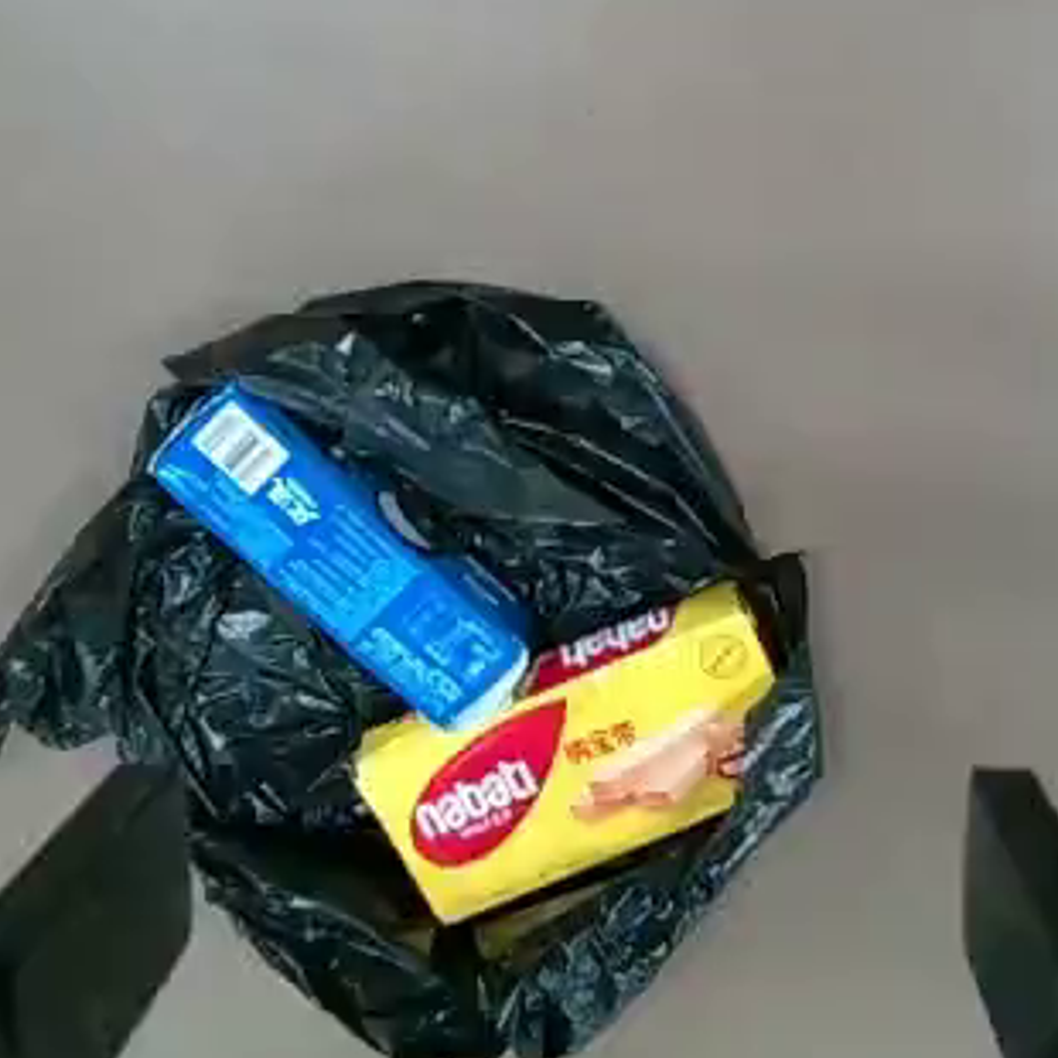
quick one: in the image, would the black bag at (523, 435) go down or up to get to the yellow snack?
Down

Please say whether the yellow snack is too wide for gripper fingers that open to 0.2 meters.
Nope

